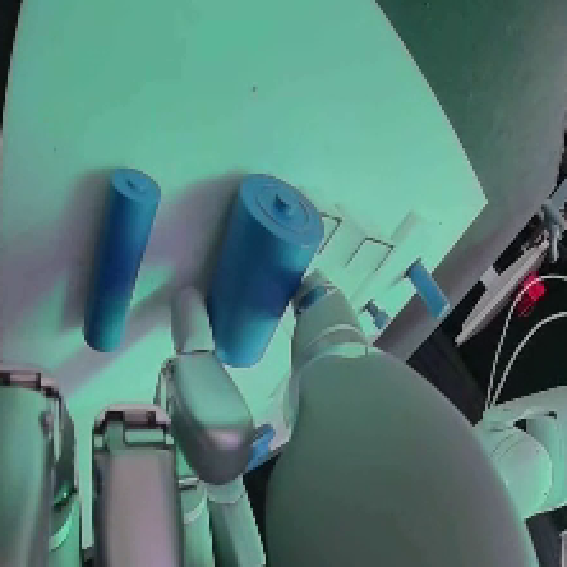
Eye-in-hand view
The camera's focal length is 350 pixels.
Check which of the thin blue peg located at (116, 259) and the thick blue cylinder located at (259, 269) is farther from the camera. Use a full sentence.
Of the two, the thin blue peg located at (116, 259) and the thick blue cylinder located at (259, 269), the farther is the thick blue cylinder.
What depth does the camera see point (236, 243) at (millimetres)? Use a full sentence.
The z-distance from the camera to point (236, 243) is 118 mm.
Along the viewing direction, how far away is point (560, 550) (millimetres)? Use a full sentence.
From where the picture was taken, point (560, 550) is about 1884 mm away.
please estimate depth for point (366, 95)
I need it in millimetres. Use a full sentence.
The picture puts point (366, 95) at a depth of 135 mm.
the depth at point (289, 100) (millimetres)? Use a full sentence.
Point (289, 100) lies at roughly 116 mm from the camera.
